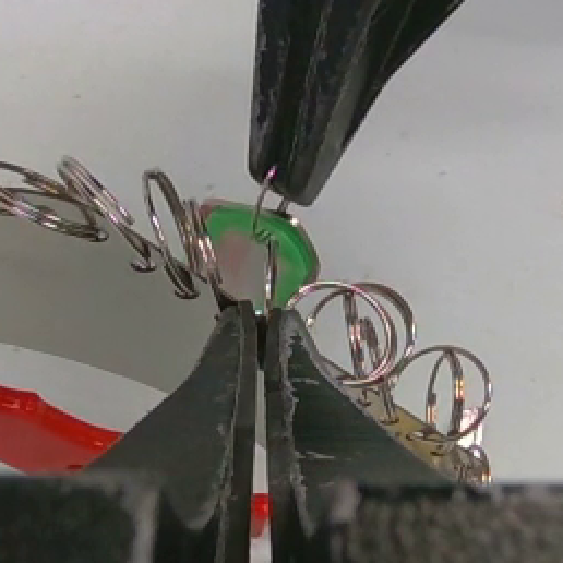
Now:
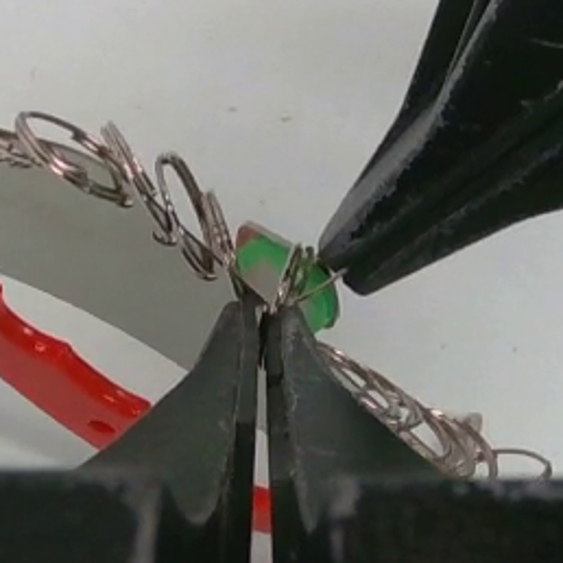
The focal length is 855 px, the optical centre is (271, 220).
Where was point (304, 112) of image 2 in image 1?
hidden
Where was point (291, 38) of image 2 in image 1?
hidden
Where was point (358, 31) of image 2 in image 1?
hidden
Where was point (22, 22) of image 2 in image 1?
out of view
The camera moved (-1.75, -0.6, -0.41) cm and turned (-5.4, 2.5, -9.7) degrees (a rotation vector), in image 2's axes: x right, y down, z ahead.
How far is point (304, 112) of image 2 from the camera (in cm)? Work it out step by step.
In image 1: hidden, so can't triangulate
Estimated depth: about 33.3 cm
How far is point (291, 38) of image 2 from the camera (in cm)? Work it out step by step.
In image 1: hidden, so can't triangulate
Estimated depth: about 35.3 cm
